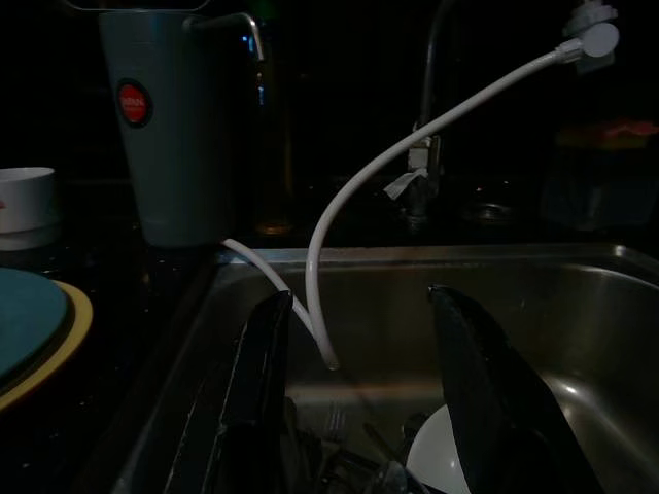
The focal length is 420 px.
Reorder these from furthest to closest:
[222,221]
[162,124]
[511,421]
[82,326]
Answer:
[222,221], [162,124], [82,326], [511,421]

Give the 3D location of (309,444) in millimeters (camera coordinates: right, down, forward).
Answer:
(-22, 238, 483)

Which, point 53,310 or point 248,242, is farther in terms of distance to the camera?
point 248,242

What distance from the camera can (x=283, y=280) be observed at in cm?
49.0

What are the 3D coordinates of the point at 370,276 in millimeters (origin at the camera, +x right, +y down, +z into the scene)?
(50, 45, 504)

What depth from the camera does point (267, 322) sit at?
8.8 cm

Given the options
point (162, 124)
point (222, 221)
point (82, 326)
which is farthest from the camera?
point (222, 221)

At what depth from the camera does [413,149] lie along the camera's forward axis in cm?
50.3

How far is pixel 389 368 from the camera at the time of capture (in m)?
0.545

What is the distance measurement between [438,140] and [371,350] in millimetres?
270

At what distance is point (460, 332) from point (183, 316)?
32.8 cm

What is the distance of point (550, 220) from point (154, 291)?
50.0 cm

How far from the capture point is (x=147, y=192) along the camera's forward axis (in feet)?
1.473

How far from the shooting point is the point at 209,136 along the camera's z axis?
17.27 inches

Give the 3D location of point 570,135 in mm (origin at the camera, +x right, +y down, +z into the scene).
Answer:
(308, -132, 528)

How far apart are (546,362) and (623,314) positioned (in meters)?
0.112

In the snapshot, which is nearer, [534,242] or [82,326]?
[82,326]

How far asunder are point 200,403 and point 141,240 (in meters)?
0.471

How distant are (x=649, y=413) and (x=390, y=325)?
0.290 metres

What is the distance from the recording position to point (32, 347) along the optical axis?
0.248 meters

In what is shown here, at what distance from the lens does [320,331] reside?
0.345m

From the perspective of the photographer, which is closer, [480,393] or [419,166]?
[480,393]

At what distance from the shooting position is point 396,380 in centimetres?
54.8
